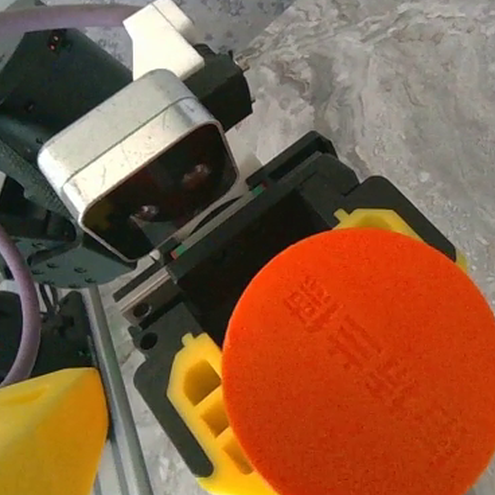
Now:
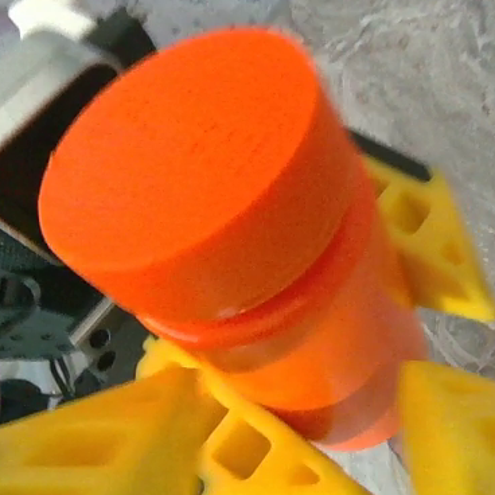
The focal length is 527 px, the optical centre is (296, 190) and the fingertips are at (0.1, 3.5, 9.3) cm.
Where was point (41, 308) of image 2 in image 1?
[82, 245]
